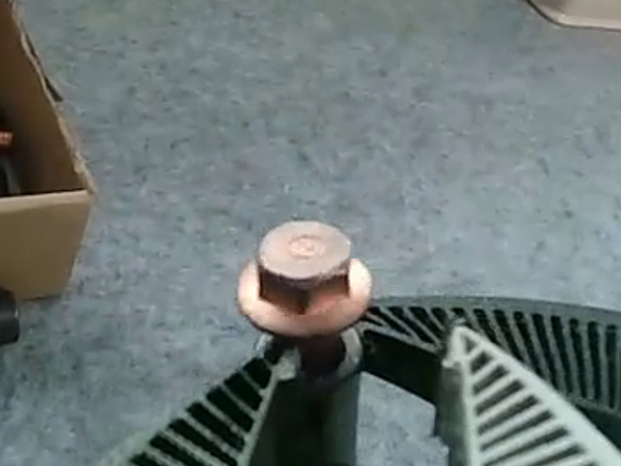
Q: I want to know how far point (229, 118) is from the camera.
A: About 39.4 centimeters.
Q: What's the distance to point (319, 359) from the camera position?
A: 12.5 centimeters.
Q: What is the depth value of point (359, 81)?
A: That's 46.5 centimeters.
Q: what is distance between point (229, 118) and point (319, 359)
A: roughly 28.3 centimeters
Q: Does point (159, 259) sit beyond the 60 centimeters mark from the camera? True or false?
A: false
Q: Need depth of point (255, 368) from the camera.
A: Maybe 12.2 centimeters.
